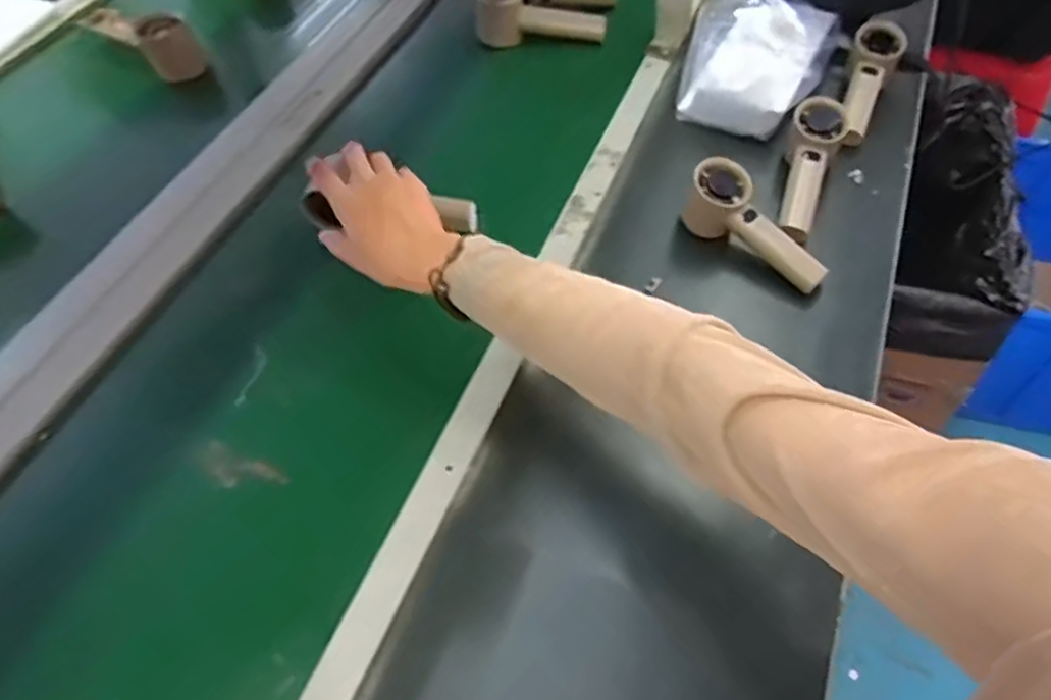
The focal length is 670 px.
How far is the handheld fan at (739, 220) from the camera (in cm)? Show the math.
Endpoints: (687, 197), (827, 271)
Real size ≈ 15.6 cm
Size in the image = √((827 - 687)² + (271 - 197)²) = 158 px
Distance from the camera = focal length × real size / size in the image = 670 × 15.6 / 158 = 66.2 cm
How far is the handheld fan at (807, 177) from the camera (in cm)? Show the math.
Endpoints: (833, 98), (784, 231)
Real size ≈ 14.8 cm
Size in the image = √((833 - 784)² + (231 - 98)²) = 142 px
Distance from the camera = focal length × real size / size in the image = 670 × 14.8 / 142 = 69.8 cm
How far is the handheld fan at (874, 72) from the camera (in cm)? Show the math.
Endpoints: (901, 28), (844, 144)
Real size ≈ 15.1 cm
Size in the image = √((901 - 844)² + (144 - 28)²) = 129 px
Distance from the camera = focal length × real size / size in the image = 670 × 15.1 / 129 = 78.4 cm
